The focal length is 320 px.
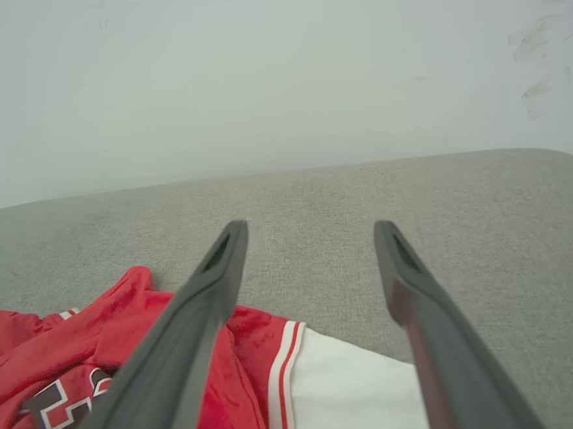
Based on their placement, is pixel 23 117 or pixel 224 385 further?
pixel 23 117

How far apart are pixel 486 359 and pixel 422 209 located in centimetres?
31.1

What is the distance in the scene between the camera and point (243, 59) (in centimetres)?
57.5

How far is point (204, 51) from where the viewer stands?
57.5 cm

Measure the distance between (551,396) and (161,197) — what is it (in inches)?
19.95

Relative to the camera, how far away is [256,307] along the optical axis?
0.938ft

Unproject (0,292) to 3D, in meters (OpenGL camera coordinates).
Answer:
(-0.337, -0.092, -0.381)

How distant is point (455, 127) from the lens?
1.951ft

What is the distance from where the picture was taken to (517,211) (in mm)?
323

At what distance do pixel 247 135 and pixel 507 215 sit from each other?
0.492 m

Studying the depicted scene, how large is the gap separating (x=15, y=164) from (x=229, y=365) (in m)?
0.872

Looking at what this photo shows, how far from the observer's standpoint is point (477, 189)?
0.364m

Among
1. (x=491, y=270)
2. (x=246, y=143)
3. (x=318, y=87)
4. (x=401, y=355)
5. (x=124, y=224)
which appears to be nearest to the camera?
(x=401, y=355)

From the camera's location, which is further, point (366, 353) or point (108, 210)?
point (108, 210)

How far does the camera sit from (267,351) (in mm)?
242

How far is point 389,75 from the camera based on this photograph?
1.827ft

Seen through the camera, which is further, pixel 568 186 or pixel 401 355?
pixel 568 186

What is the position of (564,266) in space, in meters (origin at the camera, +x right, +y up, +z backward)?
(0.245, -0.046, -0.260)

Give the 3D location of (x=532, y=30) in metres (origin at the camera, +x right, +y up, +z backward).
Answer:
(0.409, 0.307, -0.486)

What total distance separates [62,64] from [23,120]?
186mm

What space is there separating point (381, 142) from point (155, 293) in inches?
19.98

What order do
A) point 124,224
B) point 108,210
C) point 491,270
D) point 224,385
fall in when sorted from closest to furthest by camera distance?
point 224,385 → point 491,270 → point 124,224 → point 108,210

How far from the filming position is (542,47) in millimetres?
498
